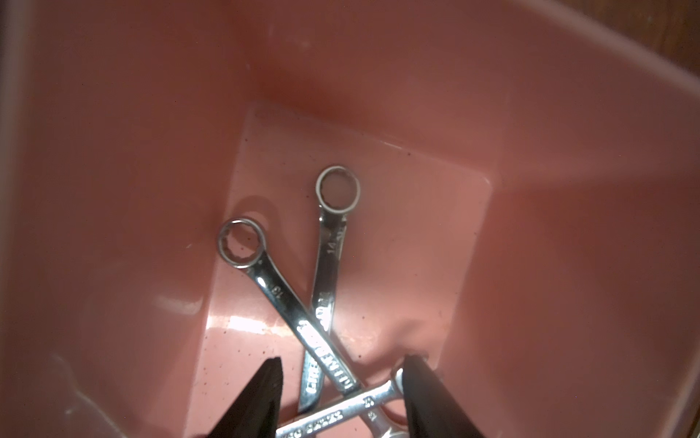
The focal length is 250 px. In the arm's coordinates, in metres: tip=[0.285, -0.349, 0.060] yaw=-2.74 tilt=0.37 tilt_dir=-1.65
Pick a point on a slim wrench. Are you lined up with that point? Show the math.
Slim wrench: at (259, 266)
Going straight down, the gripper lands at: (334, 311)
Gap right in the picture ~ -0.037 m
Gap up in the picture ~ 0.026 m
Picture right, in the arm's axes = (cos(yaw), sin(yaw)) = (cos(-2.74), sin(-2.74)) = (-0.920, -0.391)
Picture up, in the arm's axes = (-sin(yaw), cos(yaw)) = (0.391, -0.920)
Move = gap right * picture right + gap up * picture up = -0.037 * (-0.920, -0.391) + 0.026 * (0.391, -0.920) = (0.044, -0.009) m
New position = tip + move = (0.285, -0.349) + (0.044, -0.009) = (0.329, -0.358) m
Length of the move = sqrt(0.044**2 + (-0.009)**2) = 0.045 m
Lined up (within 0.02 m)? 0.045 >= 0.02, so no
